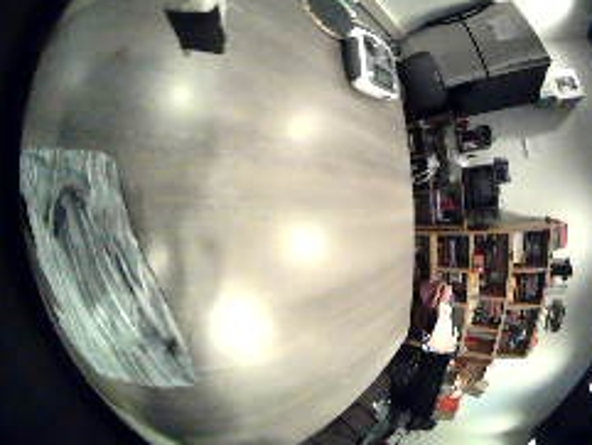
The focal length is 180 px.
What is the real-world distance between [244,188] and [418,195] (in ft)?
6.998

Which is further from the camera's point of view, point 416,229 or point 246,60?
point 416,229

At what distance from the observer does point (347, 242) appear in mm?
309

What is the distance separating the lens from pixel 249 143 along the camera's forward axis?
0.211m

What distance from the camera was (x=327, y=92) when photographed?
0.267 meters

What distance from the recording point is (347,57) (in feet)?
0.896

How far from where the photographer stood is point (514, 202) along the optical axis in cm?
97.3

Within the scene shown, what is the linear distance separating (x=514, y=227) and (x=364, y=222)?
5.826 ft

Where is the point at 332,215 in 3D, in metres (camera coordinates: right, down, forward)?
(0.057, -0.010, 0.288)

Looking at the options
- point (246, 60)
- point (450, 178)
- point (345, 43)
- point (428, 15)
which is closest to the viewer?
point (246, 60)

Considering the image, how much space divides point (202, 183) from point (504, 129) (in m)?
2.375

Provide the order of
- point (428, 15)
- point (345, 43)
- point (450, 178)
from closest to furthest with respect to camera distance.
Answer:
point (345, 43)
point (428, 15)
point (450, 178)

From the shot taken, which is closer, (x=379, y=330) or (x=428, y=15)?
(x=379, y=330)

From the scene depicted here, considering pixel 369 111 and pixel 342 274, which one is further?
pixel 369 111

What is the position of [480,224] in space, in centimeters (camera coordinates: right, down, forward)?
(183.6, 15.6, 130.3)

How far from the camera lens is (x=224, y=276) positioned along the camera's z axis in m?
0.207

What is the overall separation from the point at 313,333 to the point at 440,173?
2126 millimetres

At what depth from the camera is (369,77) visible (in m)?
0.263

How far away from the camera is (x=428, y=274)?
5.572 ft

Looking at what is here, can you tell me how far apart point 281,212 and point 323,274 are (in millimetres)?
115

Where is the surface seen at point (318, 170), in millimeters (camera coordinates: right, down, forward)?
(31, -76, 268)

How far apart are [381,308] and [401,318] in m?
0.130

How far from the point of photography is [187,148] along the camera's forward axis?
176 millimetres
